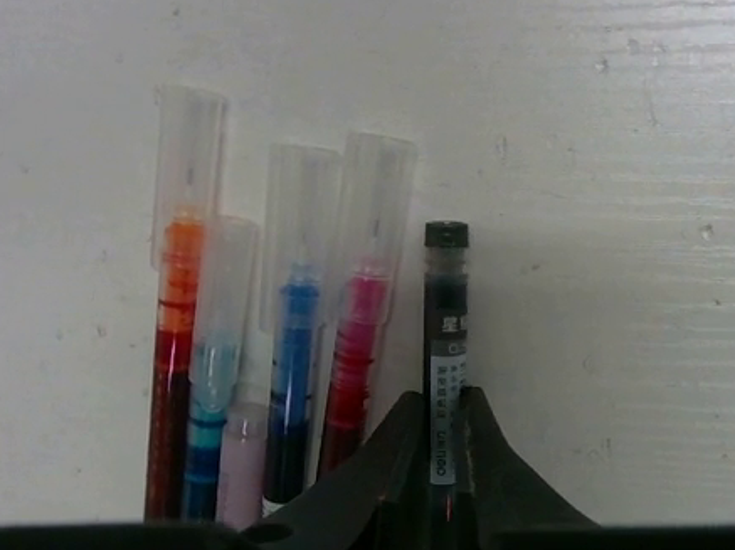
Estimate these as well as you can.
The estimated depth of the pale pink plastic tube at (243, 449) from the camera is 16.7 cm.
